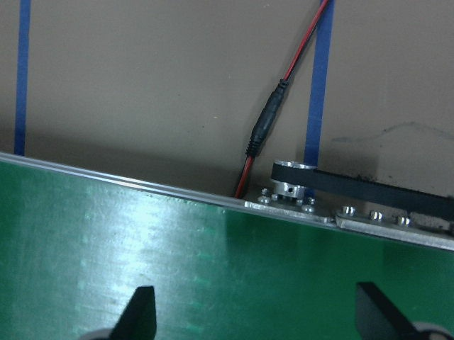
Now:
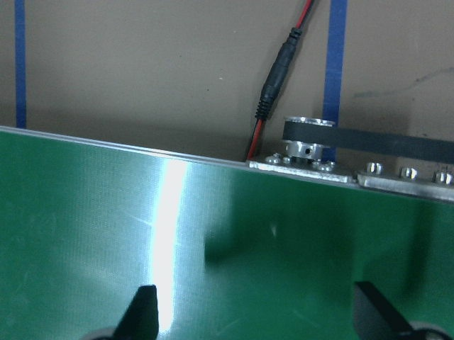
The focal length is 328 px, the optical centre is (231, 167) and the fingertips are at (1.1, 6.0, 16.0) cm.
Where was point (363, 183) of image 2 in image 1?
[340, 225]
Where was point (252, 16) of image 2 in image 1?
[245, 65]
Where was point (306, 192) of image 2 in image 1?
[291, 230]
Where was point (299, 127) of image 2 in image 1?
[285, 170]
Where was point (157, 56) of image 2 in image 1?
[157, 93]
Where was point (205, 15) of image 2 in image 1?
[203, 60]
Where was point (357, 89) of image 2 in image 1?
[335, 135]
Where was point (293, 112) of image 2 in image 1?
[279, 152]
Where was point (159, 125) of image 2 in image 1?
[156, 156]
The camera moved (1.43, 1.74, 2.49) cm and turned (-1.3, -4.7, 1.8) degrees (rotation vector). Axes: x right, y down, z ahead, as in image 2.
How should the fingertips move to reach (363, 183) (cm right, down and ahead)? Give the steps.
Same point in image 1: (340, 225)
Lens distortion: small
Corrected for the turn = (340, 225) rotated by (1.3, 4.7, -1.8) degrees = (372, 215)
Parallax in y = 215 - 183 = 32 px
Pixels from centre = 215 - 167 = 48 px
Depth = (focal length * move down - pixels from centre * move ahead) / parallax = (328 * 1.74 - 48 * 2.49) / 32 = (570.72 - 119.52) / 32 = 451.2 / 32 = 14.1 cm
Right of the camera = (x - centre x) * depth / focal length = (363 - 231) * 14.1 / 328 = 5.7 cm
Down from the camera = (y - centre y) * depth / focal length = (183 - 167) * 14.1 / 328 = 0.7 cm
Offset = (right, down, depth) - fingertips = (5.7, 0.7, 14.1) - (1.1, 6.0, 16.0) = (4.6, -5.3, -1.9) cm
Between the fingers? no
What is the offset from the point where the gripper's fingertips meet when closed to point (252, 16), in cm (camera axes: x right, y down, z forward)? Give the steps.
Same point in image 1: (245, 65)
Lens distortion: small
Corrected for the turn = (245, 65) rotated by (1.3, 4.7, -1.8) degrees = (269, 55)
Parallax in y = 55 - 16 = 39 px
Pixels from centre = 55 - 167 = -112 px
Depth = (focal length * move down - pixels from centre * move ahead) / parallax = (328 * 1.74 - (-112) * 2.49) / 39 = (570.72 - (-278.88)) / 39 = 849.6 / 39 = 21.8 cm
Right of the camera = (x - centre x) * depth / focal length = (252 - 231) * 21.8 / 328 = 1.4 cm
Down from the camera = (y - centre y) * depth / focal length = (16 - 167) * 21.8 / 328 = -10.0 cm
Offset = (right, down, depth) - fingertips = (1.4, -10.0, 21.8) - (1.1, 6.0, 16.0) = (0.3, -16.0, 5.8) cm
Between the fingers? no
